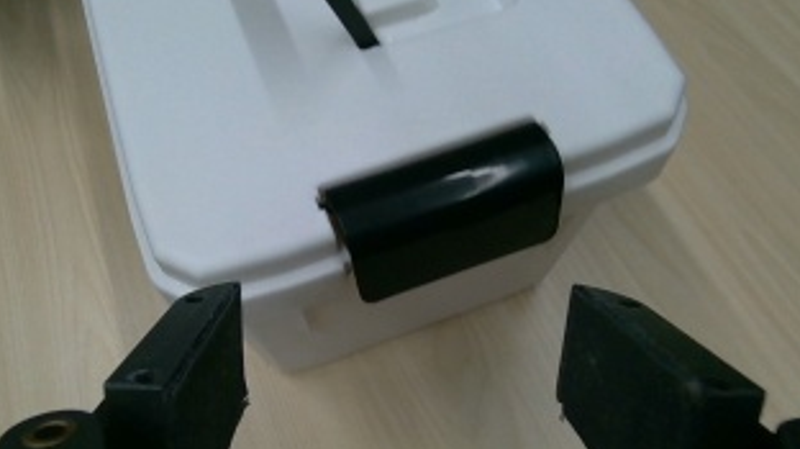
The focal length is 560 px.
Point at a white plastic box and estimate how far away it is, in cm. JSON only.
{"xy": [262, 114], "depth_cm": 17.3}
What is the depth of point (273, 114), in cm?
17.3
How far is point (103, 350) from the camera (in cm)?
30.1
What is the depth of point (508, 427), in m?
0.27
